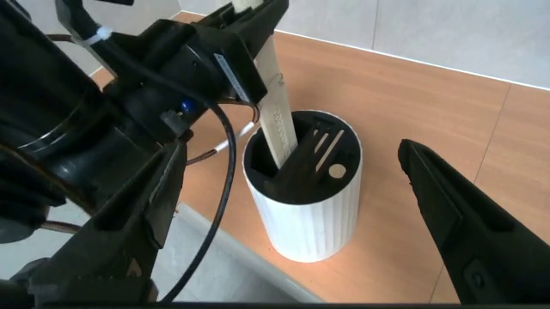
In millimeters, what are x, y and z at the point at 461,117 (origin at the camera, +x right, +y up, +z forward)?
(401, 78, 593)

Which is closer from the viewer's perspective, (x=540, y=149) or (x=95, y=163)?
(x=95, y=163)

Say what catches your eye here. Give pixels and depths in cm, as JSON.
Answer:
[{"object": "white ribbed holder", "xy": [314, 218], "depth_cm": 34.7}]

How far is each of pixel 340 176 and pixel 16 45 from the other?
1.003 ft

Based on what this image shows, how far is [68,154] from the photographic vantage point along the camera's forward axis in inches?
8.25

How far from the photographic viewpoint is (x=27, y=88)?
6.99 inches

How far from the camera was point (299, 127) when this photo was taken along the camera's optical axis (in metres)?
0.40

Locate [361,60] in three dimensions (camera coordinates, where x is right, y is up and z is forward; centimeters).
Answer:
(24.2, 25.8, 77.3)

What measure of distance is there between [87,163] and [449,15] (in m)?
0.69

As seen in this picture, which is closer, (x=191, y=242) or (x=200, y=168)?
(x=200, y=168)

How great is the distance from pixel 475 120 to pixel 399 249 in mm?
342

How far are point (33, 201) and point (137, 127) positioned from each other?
0.10m

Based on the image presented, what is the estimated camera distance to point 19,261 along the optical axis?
3.475 feet

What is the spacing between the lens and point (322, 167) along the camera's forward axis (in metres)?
0.35

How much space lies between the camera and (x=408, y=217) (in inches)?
19.25

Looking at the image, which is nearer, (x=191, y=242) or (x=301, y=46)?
(x=301, y=46)

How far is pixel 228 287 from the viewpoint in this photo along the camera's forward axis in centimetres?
126.9

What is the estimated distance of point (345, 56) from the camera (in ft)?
2.64
